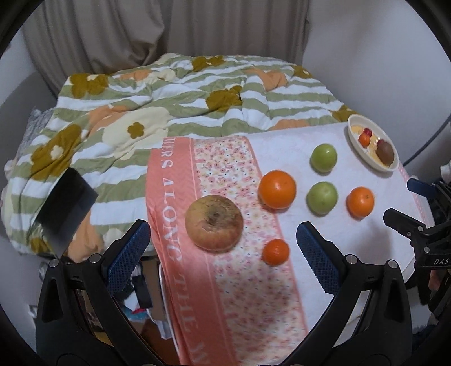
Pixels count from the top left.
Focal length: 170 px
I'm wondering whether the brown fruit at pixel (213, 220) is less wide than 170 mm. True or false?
true
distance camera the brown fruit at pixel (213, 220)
approximately 189 mm
